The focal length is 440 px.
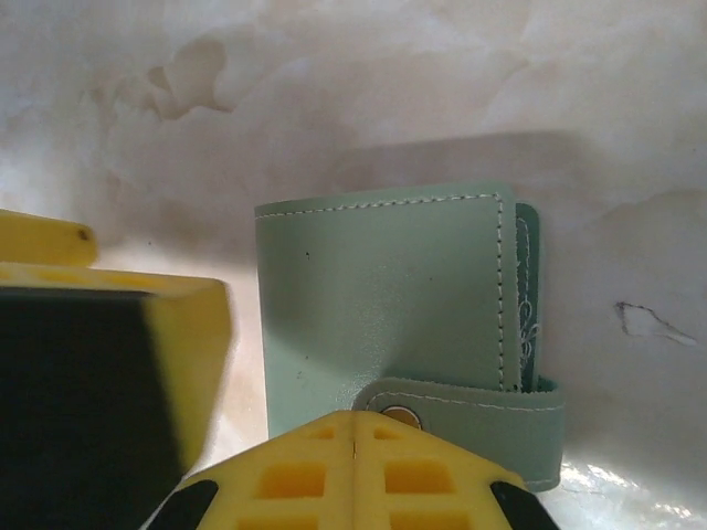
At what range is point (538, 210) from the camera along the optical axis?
0.348 ft

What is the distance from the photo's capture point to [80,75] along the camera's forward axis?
0.184 meters

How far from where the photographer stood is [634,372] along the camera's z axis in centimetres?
10.0

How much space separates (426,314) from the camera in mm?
93

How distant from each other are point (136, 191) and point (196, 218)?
0.114 ft

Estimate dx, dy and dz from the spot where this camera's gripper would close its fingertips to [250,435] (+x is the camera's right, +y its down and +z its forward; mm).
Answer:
(-38, 25, 64)

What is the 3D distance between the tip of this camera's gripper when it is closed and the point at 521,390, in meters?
0.038

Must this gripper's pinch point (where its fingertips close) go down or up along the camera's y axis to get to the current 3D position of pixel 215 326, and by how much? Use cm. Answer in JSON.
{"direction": "up", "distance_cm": 2.3}

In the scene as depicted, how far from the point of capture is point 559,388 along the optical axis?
108mm

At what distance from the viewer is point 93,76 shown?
18.1 cm

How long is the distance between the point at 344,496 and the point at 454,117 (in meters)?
0.094

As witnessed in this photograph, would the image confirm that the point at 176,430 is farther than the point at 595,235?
No

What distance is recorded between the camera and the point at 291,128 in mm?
138

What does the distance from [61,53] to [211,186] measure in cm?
10.7

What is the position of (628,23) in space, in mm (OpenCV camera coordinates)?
(61, -55, 96)

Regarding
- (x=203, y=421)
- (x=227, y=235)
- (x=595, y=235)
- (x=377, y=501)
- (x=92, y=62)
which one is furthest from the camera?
(x=92, y=62)

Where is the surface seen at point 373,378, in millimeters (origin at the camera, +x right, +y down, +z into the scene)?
(5, 24, 97)

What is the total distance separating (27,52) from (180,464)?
0.725 feet

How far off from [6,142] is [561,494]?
10.95 inches

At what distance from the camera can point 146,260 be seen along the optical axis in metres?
0.174

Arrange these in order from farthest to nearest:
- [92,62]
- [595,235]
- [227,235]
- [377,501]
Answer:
[92,62] → [227,235] → [595,235] → [377,501]

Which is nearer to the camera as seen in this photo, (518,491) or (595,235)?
(518,491)

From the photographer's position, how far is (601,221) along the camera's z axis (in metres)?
0.101

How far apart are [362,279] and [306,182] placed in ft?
0.174

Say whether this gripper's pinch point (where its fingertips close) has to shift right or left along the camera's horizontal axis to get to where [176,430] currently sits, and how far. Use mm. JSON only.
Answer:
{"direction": "left", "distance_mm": 31}

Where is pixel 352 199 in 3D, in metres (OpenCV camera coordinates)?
(0.000, -0.016, 0.097)

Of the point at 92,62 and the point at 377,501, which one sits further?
the point at 92,62
